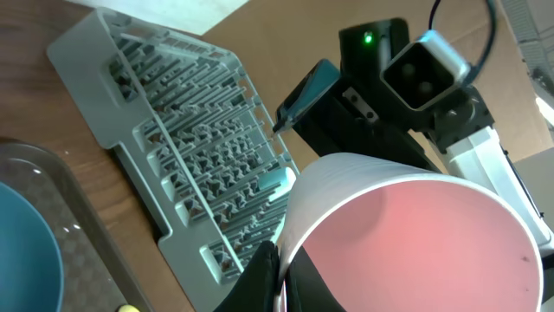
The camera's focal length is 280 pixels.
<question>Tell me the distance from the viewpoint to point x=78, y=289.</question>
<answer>29.2 centimetres</answer>
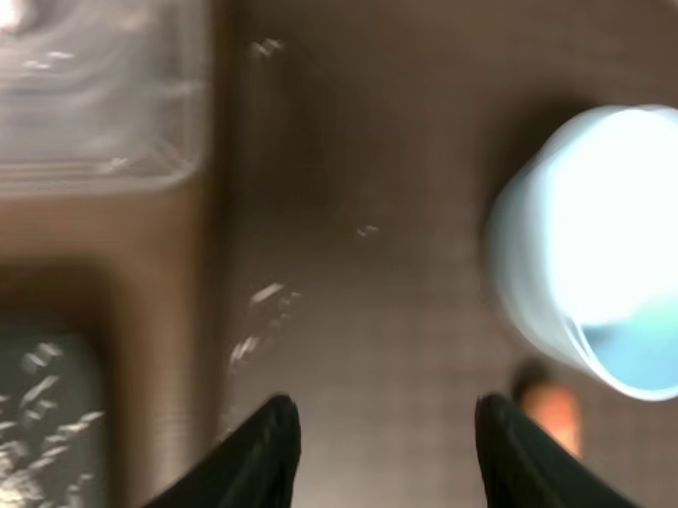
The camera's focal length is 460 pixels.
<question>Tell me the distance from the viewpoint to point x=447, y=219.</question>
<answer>22.3 centimetres</answer>
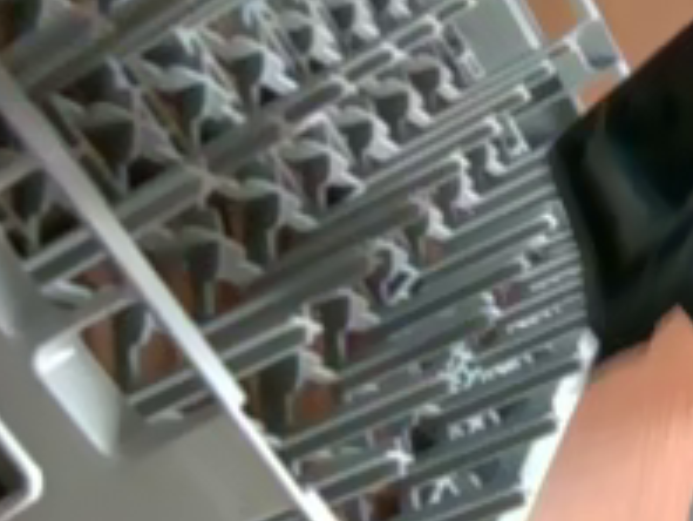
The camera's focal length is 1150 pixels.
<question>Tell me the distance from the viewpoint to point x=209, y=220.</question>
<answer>47.5 centimetres</answer>
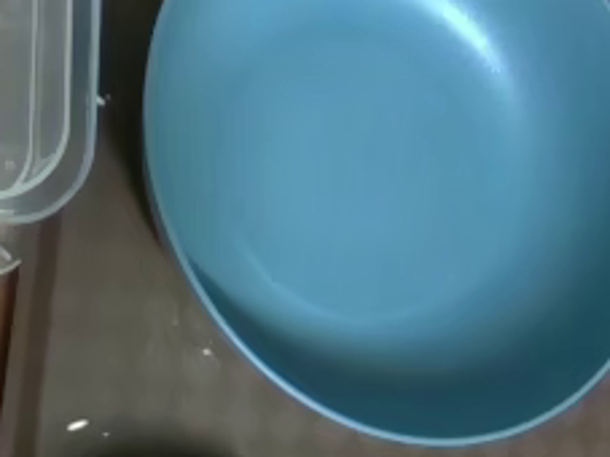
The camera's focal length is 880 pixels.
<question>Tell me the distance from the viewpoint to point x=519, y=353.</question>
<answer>34.0 centimetres</answer>
